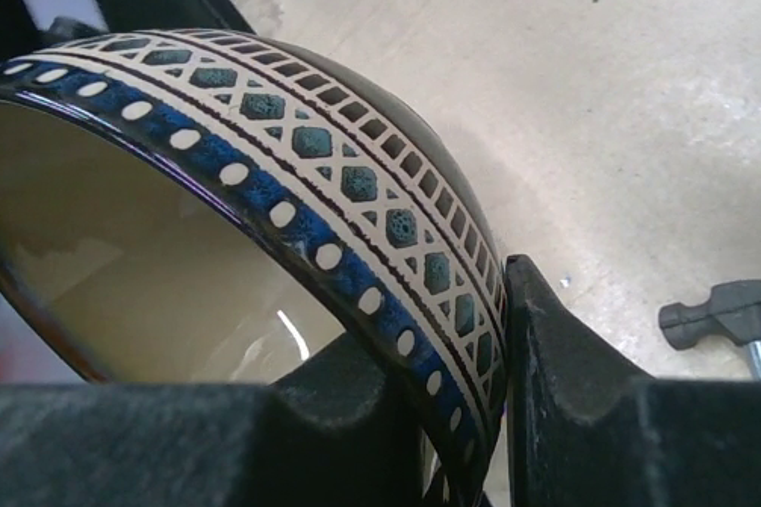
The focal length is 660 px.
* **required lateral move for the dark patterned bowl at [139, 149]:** Left.
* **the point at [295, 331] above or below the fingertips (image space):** Below.
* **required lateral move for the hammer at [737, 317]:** Right.
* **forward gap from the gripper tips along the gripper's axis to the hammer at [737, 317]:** 1.2 inches.
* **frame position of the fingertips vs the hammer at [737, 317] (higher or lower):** Higher.
